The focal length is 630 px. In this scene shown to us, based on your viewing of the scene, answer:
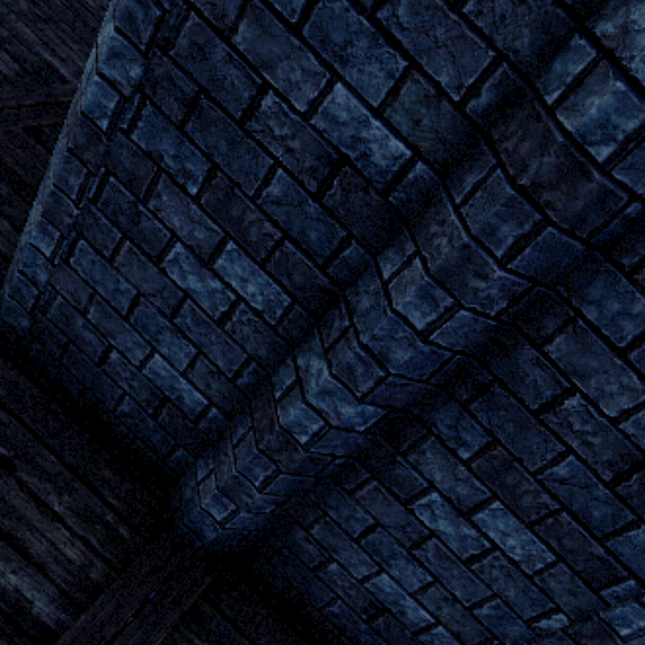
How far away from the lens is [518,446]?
2.33 metres

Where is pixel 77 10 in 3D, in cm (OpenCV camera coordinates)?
(-222, -279, 606)

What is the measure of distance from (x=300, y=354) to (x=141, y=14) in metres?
1.35

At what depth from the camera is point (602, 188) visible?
1756 millimetres

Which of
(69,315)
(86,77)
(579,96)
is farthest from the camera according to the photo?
(69,315)

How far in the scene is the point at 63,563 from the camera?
276 cm

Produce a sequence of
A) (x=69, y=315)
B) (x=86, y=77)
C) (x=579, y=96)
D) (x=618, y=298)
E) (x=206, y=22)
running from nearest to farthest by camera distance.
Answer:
(x=579, y=96), (x=618, y=298), (x=206, y=22), (x=86, y=77), (x=69, y=315)

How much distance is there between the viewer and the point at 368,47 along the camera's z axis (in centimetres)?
206

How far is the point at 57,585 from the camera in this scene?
2.70 meters

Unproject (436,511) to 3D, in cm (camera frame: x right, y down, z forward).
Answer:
(49, 82, 261)

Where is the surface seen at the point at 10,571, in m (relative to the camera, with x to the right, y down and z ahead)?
(-1.33, 1.08, 2.62)

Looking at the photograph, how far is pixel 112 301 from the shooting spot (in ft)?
9.73

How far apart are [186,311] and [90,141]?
2.56 ft

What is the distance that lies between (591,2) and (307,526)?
7.73 feet

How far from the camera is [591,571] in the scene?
239cm

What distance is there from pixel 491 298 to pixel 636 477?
873mm

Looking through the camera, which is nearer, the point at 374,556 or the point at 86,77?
the point at 86,77

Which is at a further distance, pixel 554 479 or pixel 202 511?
pixel 202 511

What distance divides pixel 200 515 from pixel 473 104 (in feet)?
7.15

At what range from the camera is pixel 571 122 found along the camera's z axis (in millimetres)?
1722

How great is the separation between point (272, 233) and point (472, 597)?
181cm

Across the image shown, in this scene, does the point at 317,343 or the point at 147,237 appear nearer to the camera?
the point at 317,343

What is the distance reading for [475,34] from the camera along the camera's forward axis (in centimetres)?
191
